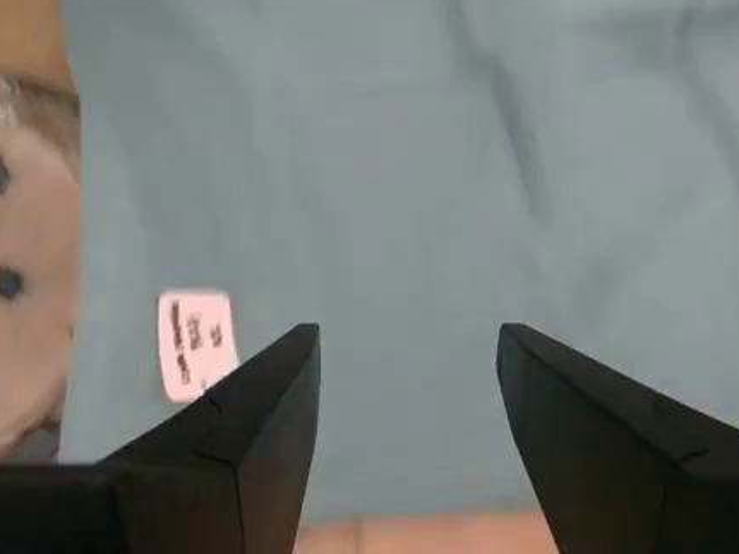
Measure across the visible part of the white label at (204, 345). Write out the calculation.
Real span ≈ 3.8 cm
Edge pixels: (157, 347), (235, 344)
Span in pixels = √((235 − 157)² + (347 − 344)²) = 78 px
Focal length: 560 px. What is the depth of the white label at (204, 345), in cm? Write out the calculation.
Depth = focal length × real span / span in pixels = 560 × 3.8 / 78 = 27.3 cm
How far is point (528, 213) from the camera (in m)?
0.269
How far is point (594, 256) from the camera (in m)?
0.261
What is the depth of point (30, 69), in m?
0.318
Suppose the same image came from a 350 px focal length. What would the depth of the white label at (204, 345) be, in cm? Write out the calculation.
Depth = focal length × real span / span in pixels = 350 × 3.8 / 78 = 17.1 cm
